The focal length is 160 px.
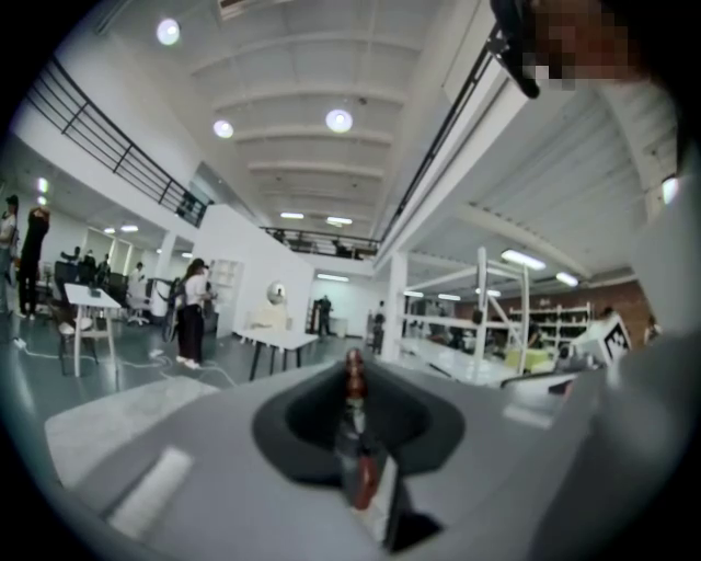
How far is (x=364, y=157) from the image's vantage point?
4955 mm

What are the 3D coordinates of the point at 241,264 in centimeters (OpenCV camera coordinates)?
(-278.6, -42.1, 373.5)

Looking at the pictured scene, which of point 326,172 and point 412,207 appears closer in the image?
point 412,207

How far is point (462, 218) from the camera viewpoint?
1.754 m

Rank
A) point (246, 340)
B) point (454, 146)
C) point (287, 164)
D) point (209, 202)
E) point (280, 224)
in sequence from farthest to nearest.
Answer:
point (280, 224), point (287, 164), point (209, 202), point (246, 340), point (454, 146)

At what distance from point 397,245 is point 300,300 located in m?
2.456

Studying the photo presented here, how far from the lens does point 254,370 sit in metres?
1.523

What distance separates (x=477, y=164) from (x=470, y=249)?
2.630 meters

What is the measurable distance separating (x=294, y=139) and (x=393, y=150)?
3290mm

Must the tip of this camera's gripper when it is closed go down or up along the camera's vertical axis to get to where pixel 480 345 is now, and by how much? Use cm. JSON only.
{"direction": "down", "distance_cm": 39.1}

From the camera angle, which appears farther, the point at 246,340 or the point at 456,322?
the point at 246,340

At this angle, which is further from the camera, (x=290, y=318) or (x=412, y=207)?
(x=290, y=318)

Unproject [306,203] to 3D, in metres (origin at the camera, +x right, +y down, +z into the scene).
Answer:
(-2.271, -3.931, 7.706)

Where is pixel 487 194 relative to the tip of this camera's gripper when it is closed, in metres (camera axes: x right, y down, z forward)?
(1.653, -1.109, 1.418)

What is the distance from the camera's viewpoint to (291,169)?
5458mm

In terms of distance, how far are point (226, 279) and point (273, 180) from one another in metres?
5.060

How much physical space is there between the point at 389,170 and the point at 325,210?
4.280m

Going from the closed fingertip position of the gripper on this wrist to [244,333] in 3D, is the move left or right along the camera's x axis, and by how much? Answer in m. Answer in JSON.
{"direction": "left", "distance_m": 1.148}

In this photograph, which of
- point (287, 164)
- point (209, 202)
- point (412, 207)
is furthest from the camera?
point (287, 164)

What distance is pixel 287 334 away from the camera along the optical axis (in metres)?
1.897

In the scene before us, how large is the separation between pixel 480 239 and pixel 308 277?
12.309ft

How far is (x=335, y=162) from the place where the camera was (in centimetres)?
531.9

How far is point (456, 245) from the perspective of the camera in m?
3.042

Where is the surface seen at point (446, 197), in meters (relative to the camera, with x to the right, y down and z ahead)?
(0.950, -0.836, 1.416)

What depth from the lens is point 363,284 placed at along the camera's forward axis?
5786 mm

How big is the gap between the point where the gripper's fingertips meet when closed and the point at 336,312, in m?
5.544

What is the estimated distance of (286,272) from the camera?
385.6 centimetres
